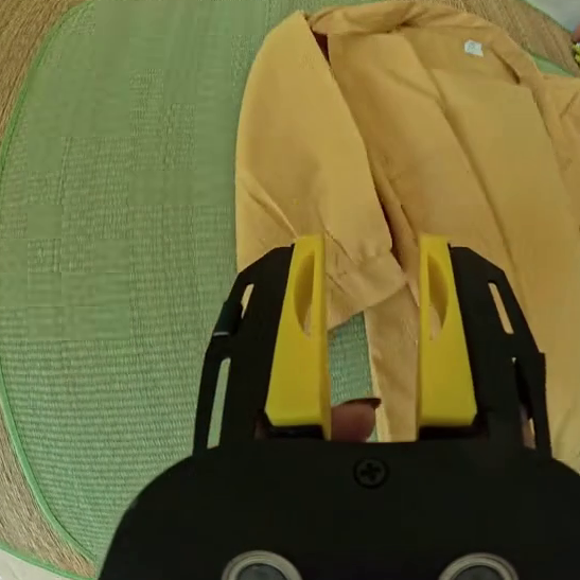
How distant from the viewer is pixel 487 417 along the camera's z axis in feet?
0.181

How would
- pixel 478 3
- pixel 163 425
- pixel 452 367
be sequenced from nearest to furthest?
pixel 452 367, pixel 163 425, pixel 478 3

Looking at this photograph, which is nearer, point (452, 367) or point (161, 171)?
point (452, 367)

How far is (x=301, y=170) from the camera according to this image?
24.8 cm

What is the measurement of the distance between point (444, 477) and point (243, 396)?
0.162ft

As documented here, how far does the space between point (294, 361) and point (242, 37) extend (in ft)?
1.124

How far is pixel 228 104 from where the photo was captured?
0.827 ft

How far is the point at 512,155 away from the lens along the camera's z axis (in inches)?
11.42

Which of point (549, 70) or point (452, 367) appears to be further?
point (549, 70)

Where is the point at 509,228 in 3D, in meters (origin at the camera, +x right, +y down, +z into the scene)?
(0.259, -0.069, 0.284)

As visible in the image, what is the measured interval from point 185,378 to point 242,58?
1.004 ft

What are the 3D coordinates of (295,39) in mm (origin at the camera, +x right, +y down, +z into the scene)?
(-12, -257, 245)

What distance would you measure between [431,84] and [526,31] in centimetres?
43.6

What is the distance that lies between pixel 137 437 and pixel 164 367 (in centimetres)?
7.1

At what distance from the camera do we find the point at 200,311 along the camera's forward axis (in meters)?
0.245

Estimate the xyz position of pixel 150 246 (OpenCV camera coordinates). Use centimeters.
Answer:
(-11.9, -3.2, 24.2)

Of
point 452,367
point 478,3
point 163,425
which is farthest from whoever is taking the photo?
point 478,3

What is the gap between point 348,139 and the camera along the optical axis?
245mm

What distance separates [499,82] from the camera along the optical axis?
11.43 inches

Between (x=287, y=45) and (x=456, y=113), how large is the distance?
0.219 m

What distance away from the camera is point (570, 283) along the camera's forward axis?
0.286 meters

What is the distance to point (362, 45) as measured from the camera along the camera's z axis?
265mm
